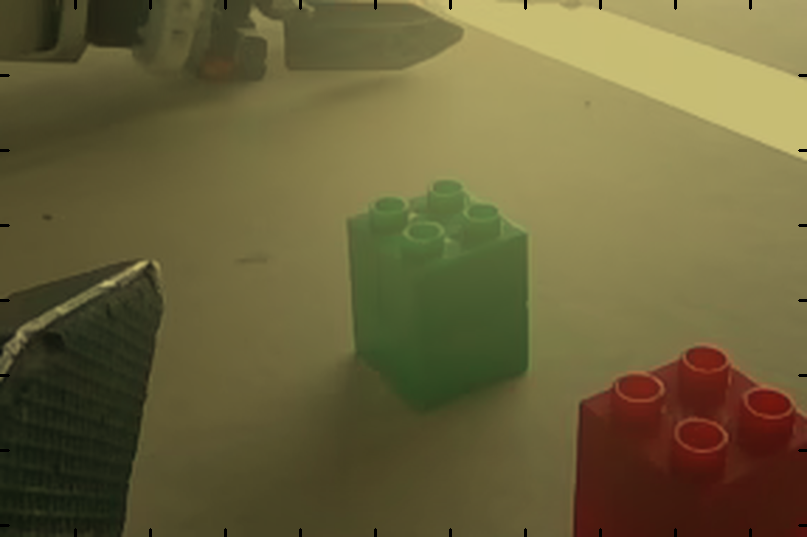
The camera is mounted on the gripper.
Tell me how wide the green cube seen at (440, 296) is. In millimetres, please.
42
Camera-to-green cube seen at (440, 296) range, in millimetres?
245
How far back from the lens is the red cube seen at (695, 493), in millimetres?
177
